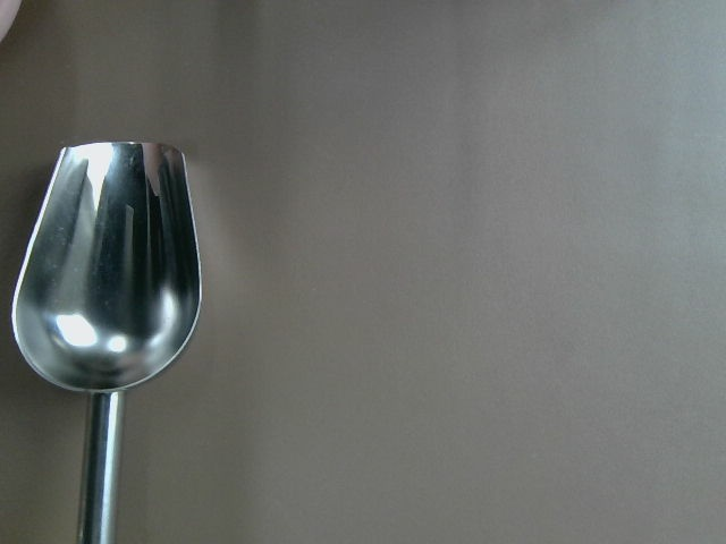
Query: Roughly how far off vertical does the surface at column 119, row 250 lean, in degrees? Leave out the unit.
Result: 82
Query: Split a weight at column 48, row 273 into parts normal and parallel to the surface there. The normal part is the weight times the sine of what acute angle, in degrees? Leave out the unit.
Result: 61
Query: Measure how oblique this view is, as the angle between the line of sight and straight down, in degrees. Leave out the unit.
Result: 4
